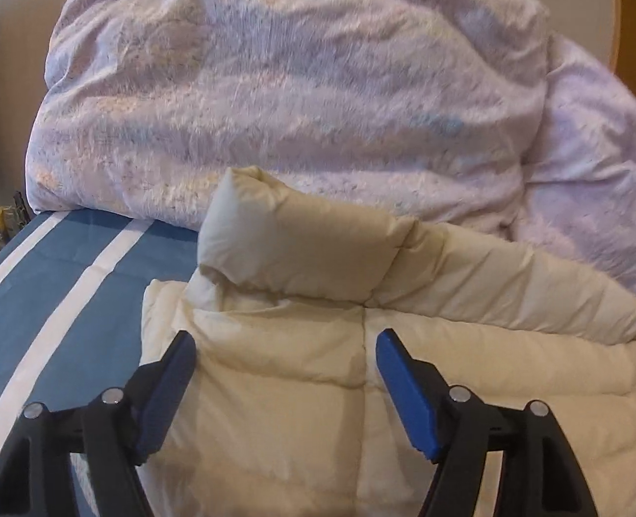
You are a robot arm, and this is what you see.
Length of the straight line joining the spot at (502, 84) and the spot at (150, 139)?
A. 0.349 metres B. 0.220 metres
A.
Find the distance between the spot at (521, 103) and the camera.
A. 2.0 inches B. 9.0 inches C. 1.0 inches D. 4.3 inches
B.
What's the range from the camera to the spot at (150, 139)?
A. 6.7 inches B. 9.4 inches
B.
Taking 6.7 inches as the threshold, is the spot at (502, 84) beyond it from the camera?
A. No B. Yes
B.
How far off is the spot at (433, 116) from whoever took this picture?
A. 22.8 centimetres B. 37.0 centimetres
A.
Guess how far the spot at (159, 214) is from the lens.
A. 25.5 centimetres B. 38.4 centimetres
A.
